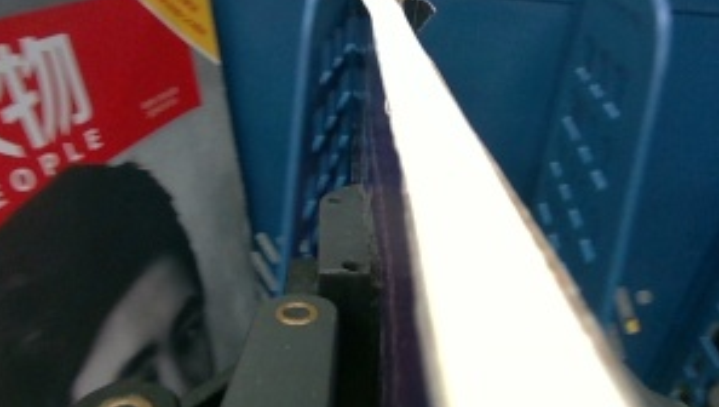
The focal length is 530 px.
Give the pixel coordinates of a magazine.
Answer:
[470, 270]

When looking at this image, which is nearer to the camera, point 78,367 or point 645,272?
point 78,367

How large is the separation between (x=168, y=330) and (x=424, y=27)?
0.151m

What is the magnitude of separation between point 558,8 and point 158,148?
0.156m

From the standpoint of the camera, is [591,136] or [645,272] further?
[645,272]

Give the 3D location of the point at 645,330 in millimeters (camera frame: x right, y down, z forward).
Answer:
(138, 61, 259)

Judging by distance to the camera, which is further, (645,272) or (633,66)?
(645,272)

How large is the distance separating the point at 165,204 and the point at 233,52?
0.233ft

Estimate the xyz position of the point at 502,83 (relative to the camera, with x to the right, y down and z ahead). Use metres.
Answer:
(0.056, -0.048, 0.210)

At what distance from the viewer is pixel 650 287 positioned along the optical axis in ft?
0.809

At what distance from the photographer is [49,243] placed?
14.4 centimetres

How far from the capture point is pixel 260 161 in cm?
24.3

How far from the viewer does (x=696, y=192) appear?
221mm

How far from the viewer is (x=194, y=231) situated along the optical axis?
21.4 centimetres

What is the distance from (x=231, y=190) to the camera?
23.8 centimetres

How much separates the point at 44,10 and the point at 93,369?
0.347 ft

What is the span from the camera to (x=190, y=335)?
208mm

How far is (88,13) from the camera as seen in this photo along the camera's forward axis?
156 mm
